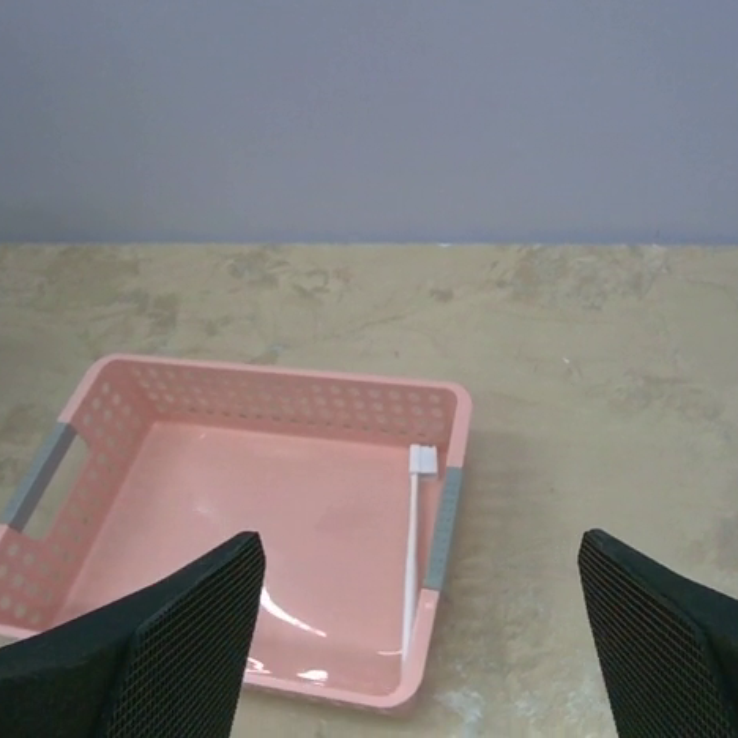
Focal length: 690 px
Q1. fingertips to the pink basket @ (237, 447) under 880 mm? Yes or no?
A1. yes

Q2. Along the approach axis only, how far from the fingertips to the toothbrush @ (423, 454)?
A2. I'd say 0.258 m.

